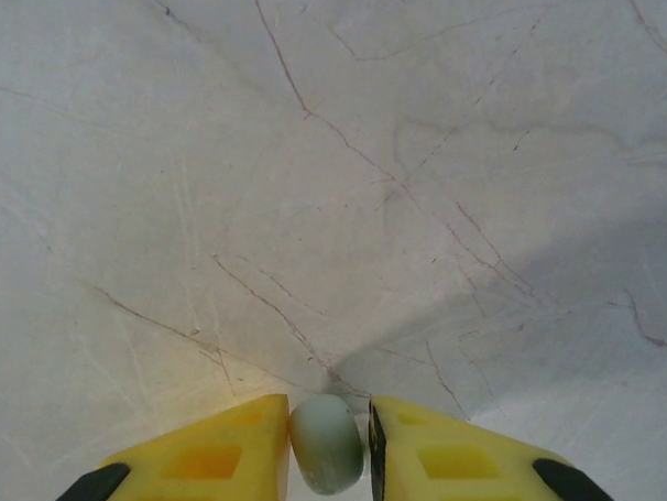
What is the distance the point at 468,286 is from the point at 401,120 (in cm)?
4.0

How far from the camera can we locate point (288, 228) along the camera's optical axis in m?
0.081

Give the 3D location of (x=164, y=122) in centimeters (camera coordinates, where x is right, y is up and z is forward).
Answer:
(-2.8, 2.1, 7.0)

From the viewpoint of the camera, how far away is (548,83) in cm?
8.3

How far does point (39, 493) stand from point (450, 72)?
0.390ft

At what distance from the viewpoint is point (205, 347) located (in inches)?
3.39

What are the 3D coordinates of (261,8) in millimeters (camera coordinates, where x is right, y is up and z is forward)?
(-11, 38, 68)

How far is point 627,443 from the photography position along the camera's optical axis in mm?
129

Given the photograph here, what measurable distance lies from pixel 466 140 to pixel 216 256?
0.171ft

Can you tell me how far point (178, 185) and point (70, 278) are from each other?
0.084 ft

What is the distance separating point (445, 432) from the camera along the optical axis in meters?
0.072

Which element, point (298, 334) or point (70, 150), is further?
point (298, 334)

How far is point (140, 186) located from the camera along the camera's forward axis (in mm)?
73

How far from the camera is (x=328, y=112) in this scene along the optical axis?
0.248ft

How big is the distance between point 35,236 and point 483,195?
0.273 ft

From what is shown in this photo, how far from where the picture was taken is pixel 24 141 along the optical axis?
0.066 meters

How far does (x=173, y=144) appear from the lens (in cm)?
7.2

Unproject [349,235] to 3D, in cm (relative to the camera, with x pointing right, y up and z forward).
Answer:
(0.3, 0.3, 8.5)

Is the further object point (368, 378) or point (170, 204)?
point (368, 378)

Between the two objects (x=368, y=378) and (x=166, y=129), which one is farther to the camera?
(x=368, y=378)
